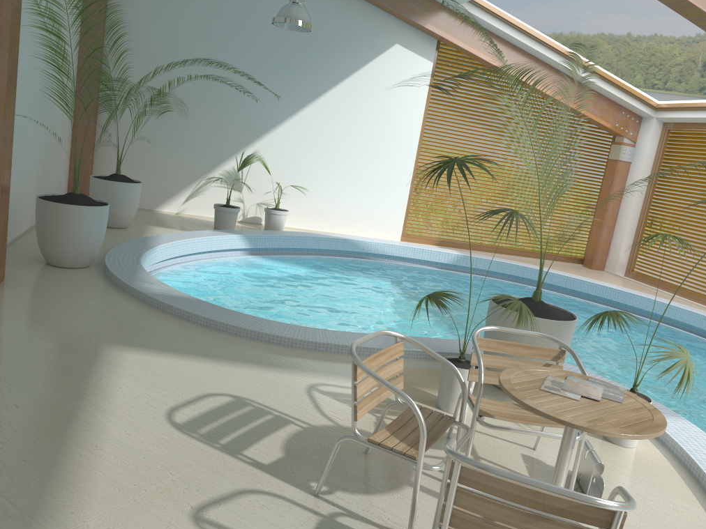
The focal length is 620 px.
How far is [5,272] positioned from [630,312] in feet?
28.9

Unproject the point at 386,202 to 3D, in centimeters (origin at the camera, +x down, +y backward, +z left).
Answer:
(-114, -1132, -62)

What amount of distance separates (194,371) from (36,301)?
1732 mm

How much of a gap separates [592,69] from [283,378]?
3360 millimetres

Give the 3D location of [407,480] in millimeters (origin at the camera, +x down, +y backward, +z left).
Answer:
(1108, -3170, -277)

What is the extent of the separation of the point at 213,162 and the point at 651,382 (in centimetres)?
734

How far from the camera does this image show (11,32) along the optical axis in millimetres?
4706

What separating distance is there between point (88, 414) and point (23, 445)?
42cm

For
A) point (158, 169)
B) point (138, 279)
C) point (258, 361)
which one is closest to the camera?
point (258, 361)

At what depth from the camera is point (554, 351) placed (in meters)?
3.57

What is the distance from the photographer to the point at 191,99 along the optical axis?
1007cm

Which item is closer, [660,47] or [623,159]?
[623,159]

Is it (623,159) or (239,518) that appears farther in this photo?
(623,159)

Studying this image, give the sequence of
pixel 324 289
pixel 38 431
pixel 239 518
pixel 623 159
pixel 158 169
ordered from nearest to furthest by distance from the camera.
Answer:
1. pixel 239 518
2. pixel 38 431
3. pixel 324 289
4. pixel 158 169
5. pixel 623 159

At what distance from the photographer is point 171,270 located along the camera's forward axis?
765cm

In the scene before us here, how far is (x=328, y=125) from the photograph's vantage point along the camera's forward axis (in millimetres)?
10725

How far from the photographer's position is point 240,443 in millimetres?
3253

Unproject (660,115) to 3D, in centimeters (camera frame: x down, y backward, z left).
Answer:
(-276, -1147, -569)

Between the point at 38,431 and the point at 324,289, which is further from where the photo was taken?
the point at 324,289

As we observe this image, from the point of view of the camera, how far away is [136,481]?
9.08ft

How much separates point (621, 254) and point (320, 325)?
7.98m

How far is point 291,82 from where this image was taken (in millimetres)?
10408

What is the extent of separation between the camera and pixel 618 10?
16377mm
